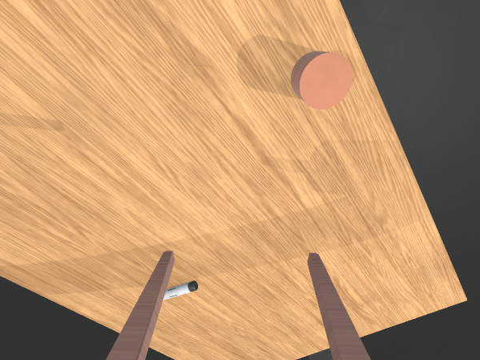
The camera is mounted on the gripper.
Q1. What is the fingertip distance to the surface at 51,48?
A1. 9.0 inches away.

Q2. Could you estimate how far the marker at 180,290 is from the fingertips of the gripper?
A2. Roughly 10.2 inches.

Q3. how far forward must the claw go to be level with the cylinder at 321,79
A3. Around 4.2 inches forward.

Q4. Please say distance from gripper finger tip until the surface at 350,303.
A4. That's about 13.8 inches.

Q5. I want to know how far the surface at 206,265 is from the camera.
A5. 13.3 inches.

Q6. Figure out whether the cylinder at 321,79 lies left or right of the hand.
A6. The answer is right.

Q7. How far sideways must you move the gripper to be aligned with the surface at 206,265?
A7. For the surface at 206,265: 2.0 inches left.

